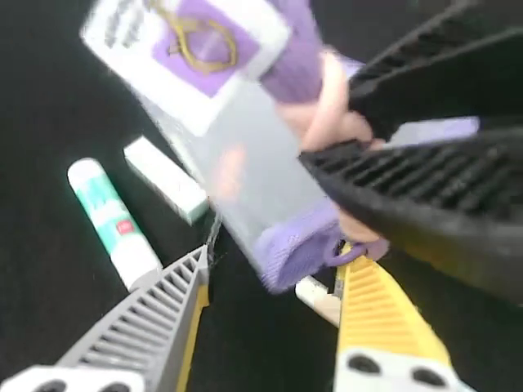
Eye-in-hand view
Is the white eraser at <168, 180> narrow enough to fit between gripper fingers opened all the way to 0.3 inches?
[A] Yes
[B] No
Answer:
[B]
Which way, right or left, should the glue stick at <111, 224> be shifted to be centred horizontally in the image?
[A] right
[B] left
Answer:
[A]
